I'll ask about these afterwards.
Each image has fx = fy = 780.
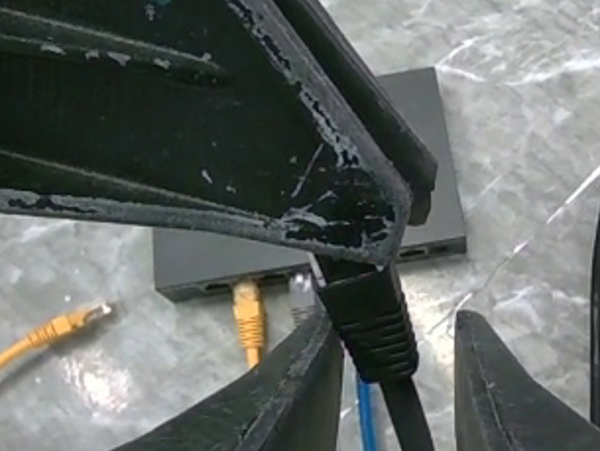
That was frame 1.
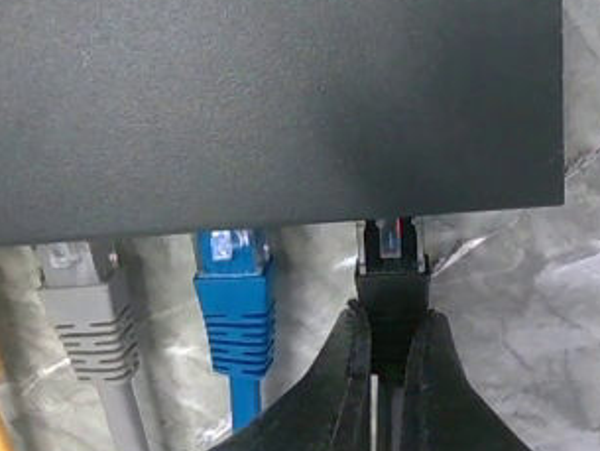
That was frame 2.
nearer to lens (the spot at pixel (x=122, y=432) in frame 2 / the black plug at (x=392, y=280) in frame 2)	The black plug at (x=392, y=280) in frame 2
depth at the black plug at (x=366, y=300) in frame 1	132 mm
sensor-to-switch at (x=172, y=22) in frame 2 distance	116 mm
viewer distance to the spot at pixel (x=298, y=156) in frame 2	120 mm
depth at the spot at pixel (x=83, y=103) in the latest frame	122 mm
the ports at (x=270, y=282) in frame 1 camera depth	408 mm
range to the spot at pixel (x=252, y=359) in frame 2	148 mm
